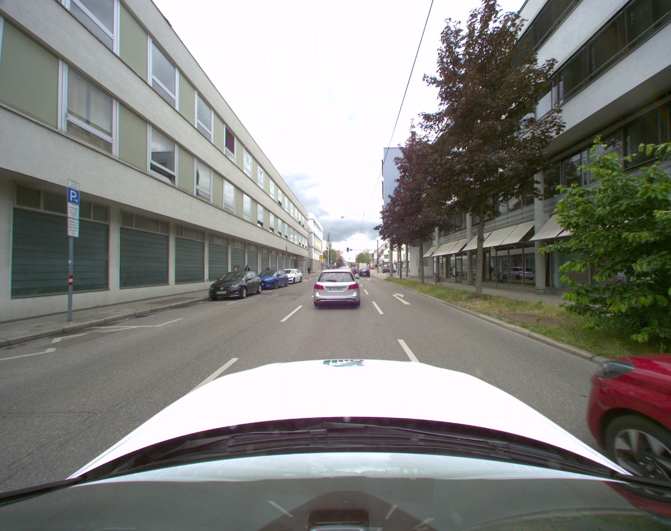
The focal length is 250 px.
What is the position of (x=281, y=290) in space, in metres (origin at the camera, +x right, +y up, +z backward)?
(-4.06, -1.82, -17.37)

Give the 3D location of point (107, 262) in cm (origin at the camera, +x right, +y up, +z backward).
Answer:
(-948, 5, -1023)

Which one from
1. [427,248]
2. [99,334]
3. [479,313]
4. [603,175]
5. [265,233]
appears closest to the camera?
[603,175]

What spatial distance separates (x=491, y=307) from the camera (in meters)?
8.72

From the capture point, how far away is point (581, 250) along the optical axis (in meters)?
5.04

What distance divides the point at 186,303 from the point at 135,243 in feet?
12.0

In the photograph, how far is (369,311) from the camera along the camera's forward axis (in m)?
8.58

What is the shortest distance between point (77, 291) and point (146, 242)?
12.2 feet

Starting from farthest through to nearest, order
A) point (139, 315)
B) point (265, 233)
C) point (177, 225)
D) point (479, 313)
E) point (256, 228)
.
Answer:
1. point (265, 233)
2. point (256, 228)
3. point (177, 225)
4. point (139, 315)
5. point (479, 313)

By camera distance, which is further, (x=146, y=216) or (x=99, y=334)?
(x=146, y=216)

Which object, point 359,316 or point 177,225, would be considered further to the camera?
point 177,225

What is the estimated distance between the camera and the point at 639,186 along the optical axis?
3971 mm

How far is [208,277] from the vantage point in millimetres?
17517

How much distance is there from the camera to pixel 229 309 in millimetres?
9560

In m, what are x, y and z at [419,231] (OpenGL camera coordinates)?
(5.72, 2.33, -18.04)

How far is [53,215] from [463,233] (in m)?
25.2

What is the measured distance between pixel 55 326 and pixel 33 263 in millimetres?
3069

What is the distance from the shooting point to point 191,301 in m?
11.8

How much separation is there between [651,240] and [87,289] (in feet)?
51.1

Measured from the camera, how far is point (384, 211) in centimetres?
2921

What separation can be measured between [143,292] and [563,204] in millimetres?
15625

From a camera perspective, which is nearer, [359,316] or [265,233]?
[359,316]

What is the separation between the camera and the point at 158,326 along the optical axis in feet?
22.9
